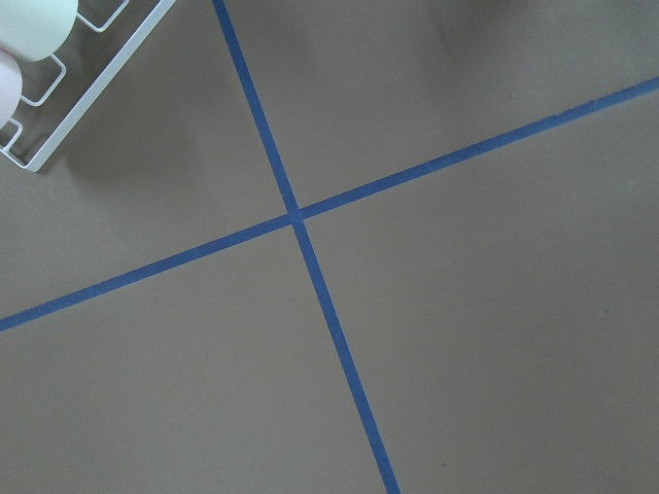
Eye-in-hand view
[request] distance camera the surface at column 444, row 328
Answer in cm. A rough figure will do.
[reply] Its depth is about 39 centimeters.
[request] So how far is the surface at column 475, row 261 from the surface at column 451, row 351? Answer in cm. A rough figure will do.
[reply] roughly 7 centimeters
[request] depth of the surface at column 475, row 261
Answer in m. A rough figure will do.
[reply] It's roughly 0.39 meters from the lens.
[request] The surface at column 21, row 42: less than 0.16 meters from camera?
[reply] No.
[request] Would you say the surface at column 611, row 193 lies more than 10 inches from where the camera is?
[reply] Yes.
